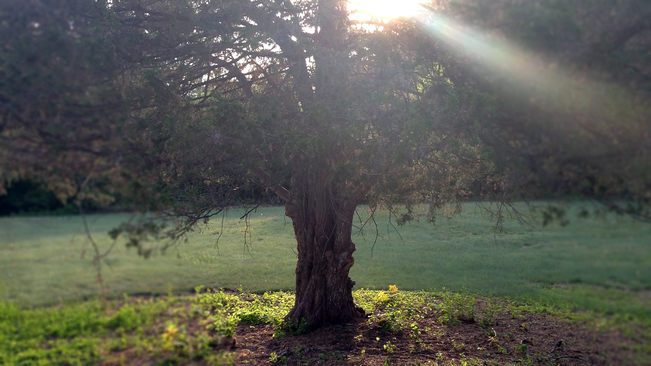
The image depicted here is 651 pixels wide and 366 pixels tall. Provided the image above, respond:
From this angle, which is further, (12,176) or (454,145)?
(454,145)

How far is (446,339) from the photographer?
7.31m

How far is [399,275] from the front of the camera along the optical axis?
1248cm

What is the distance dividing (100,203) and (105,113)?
72 cm

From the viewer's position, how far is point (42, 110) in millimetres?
3082

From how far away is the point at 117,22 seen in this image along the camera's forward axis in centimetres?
527

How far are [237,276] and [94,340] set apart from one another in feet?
25.0

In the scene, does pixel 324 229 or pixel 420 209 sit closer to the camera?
pixel 324 229

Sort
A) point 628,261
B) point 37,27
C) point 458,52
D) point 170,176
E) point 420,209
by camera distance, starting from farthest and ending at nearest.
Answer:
1. point 420,209
2. point 170,176
3. point 458,52
4. point 37,27
5. point 628,261

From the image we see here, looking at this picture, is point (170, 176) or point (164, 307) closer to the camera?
point (164, 307)

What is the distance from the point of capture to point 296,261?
1247 cm

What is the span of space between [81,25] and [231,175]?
2925 millimetres

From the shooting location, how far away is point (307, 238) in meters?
7.15

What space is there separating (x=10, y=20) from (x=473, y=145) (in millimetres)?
4927

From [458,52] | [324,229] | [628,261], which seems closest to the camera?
[628,261]

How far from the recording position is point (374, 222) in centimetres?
672

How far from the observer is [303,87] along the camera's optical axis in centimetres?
604

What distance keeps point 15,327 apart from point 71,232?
67cm

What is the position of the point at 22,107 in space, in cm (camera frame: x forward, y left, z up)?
(306, 204, 51)

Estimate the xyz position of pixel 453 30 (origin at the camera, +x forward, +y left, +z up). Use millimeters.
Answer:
(3969, -1118, 1331)

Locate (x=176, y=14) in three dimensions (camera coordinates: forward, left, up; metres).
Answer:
(6.05, 1.98, 2.24)

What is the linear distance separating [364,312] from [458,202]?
2556 millimetres

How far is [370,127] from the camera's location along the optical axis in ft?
19.3
